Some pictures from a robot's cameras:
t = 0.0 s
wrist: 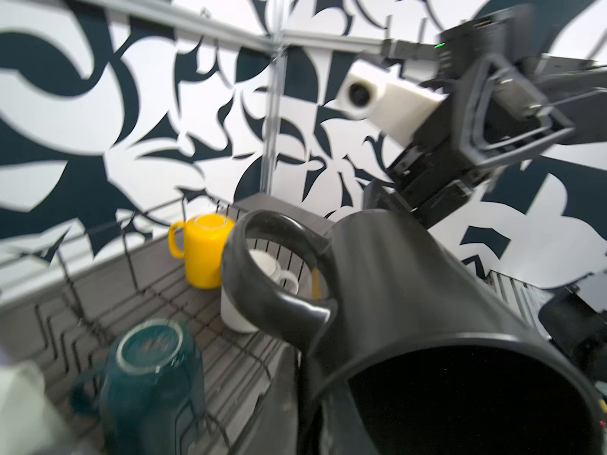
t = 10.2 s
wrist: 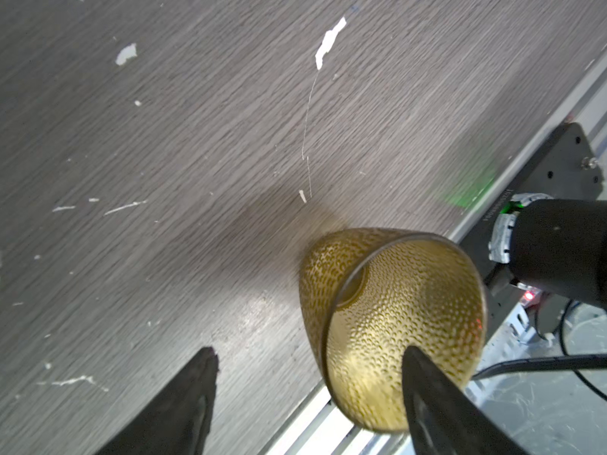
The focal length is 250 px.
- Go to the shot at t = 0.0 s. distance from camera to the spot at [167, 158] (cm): 58
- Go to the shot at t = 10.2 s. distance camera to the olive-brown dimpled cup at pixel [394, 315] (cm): 14
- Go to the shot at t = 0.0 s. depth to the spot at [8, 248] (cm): 40
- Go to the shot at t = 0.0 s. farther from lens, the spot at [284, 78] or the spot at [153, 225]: spot at [284, 78]
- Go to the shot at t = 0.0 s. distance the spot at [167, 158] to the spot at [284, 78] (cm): 42
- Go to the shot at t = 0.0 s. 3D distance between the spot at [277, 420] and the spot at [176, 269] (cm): 50
